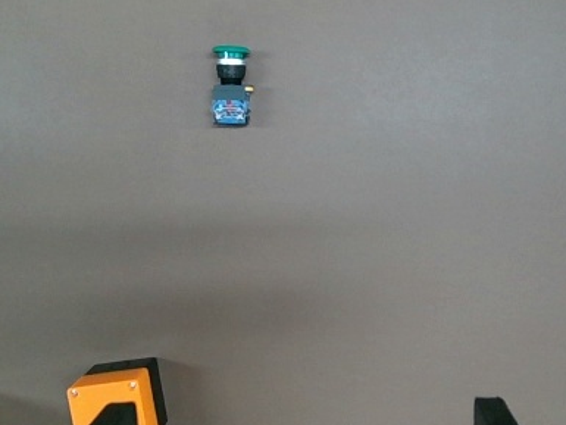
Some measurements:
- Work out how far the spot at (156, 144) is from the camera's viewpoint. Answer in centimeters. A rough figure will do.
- The spot at (156, 144) is at a depth of 62 centimeters.
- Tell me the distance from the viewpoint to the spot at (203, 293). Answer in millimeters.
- The estimated depth of the spot at (203, 293) from the camera is 632 millimeters.
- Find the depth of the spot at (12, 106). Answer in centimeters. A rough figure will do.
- In camera coordinates, the spot at (12, 106) has a depth of 62 centimeters.
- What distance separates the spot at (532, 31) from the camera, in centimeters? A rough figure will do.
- The range from the camera to the spot at (532, 31) is 56 centimeters.
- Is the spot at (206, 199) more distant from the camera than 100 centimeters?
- no
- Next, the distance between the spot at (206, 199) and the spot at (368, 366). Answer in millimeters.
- distance from the spot at (206, 199) to the spot at (368, 366) is roughly 255 millimeters
